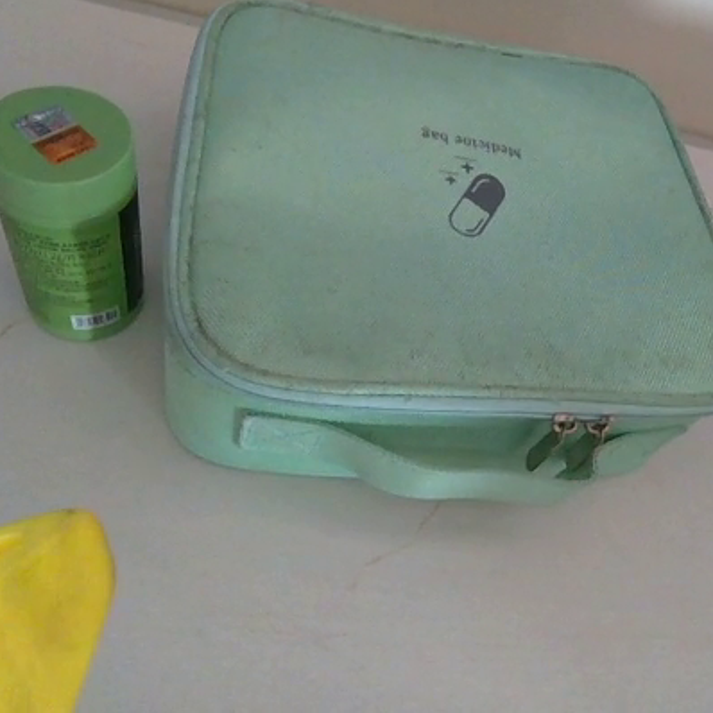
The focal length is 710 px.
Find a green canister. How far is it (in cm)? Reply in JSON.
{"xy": [56, 144], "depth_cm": 24.4}
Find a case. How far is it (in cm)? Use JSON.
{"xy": [450, 278], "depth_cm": 28.9}
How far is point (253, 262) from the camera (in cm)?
26.2
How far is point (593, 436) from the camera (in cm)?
27.8
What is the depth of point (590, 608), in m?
0.315
